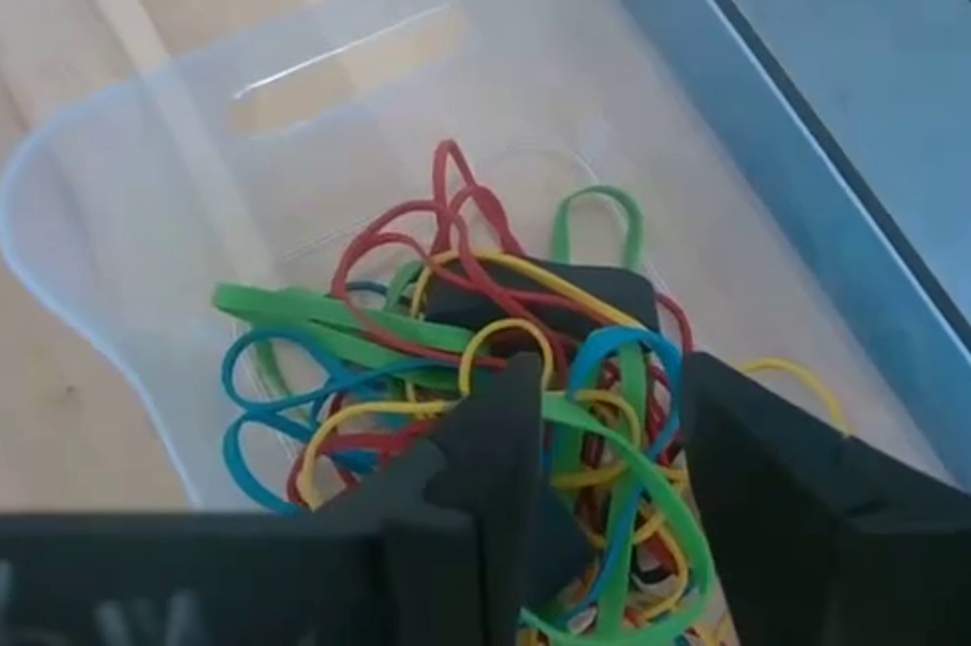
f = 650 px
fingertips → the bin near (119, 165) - 6.7 in.
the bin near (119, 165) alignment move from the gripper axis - Left 5.4 in and up 0.9 in.
